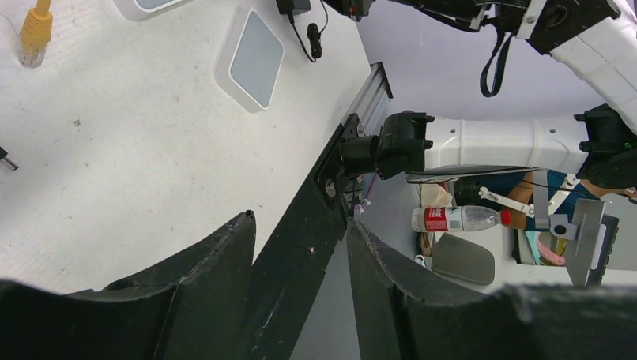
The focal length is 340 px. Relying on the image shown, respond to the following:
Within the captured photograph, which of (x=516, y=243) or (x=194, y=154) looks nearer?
(x=194, y=154)

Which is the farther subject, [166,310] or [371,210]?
[371,210]

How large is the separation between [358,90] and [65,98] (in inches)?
20.53

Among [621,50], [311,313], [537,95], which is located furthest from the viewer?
[537,95]

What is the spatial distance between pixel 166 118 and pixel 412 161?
0.335 m

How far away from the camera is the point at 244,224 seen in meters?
0.128

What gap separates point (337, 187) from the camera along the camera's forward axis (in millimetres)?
564

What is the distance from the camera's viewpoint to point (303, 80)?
1.679 feet

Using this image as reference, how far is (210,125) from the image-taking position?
1.165 feet

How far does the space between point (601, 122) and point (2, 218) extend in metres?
0.595

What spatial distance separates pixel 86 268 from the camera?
245 millimetres

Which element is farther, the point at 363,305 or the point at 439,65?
the point at 439,65

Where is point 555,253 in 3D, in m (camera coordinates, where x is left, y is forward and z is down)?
(-1.737, 2.518, 0.537)

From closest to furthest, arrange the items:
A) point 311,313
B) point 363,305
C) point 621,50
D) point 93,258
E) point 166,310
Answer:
point 166,310 → point 363,305 → point 93,258 → point 621,50 → point 311,313

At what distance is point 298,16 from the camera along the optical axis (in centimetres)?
51.3

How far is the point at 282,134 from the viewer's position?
45.9cm

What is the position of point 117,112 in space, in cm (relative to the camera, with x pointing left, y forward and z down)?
(16.4, 27.3, -5.5)

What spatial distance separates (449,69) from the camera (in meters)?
0.731

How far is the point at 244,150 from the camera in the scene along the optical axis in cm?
39.6

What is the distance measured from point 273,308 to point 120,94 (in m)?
0.286

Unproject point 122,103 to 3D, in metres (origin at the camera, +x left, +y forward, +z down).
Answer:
(0.162, 0.277, -0.064)

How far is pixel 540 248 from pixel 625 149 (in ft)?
8.347

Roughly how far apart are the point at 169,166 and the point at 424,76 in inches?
24.71
